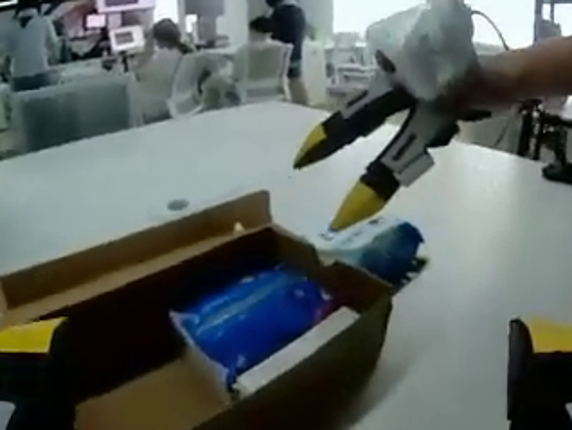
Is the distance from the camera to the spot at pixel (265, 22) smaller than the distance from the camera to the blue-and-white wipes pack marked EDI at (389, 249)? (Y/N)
N
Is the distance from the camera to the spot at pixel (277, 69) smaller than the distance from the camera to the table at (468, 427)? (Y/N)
N
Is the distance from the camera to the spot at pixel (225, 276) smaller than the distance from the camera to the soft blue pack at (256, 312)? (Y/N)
N
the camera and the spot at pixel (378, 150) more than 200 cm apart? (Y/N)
N
